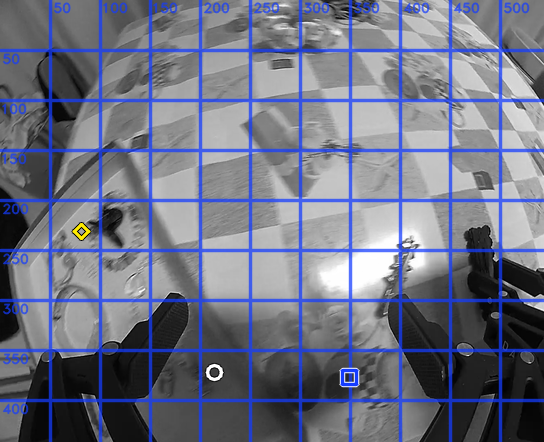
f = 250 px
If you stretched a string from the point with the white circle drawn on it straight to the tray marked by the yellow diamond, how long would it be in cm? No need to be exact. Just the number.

19

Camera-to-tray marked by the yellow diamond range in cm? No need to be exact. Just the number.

20

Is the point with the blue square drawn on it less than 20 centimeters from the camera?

yes

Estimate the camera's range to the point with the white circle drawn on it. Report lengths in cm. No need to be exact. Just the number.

16

